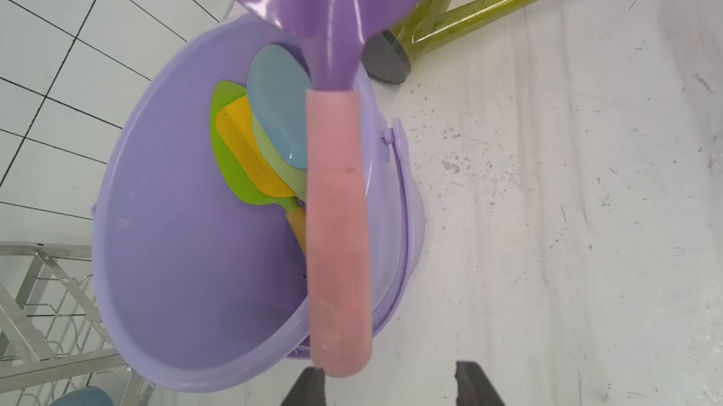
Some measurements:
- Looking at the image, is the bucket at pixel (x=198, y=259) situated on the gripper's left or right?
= left
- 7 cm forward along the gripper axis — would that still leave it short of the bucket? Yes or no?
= yes
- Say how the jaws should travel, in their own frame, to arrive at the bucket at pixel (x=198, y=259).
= left: 13.3 cm, then down: 6.9 cm, then forward: 13.8 cm
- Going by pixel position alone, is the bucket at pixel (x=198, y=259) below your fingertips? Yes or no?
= no
